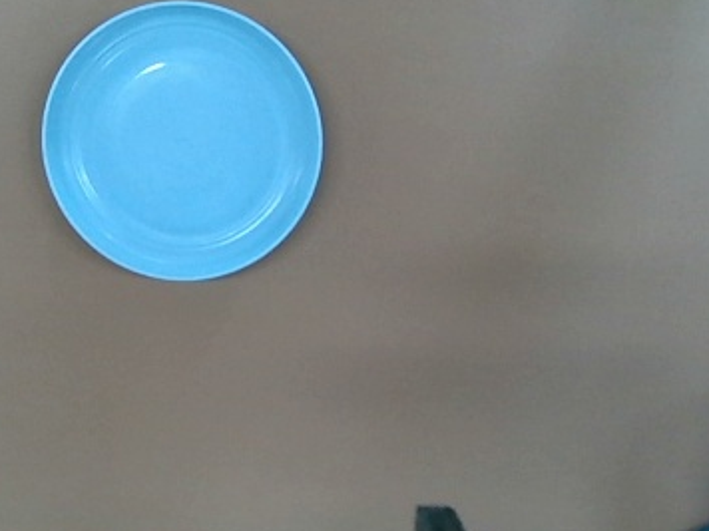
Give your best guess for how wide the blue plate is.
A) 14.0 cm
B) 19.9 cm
B
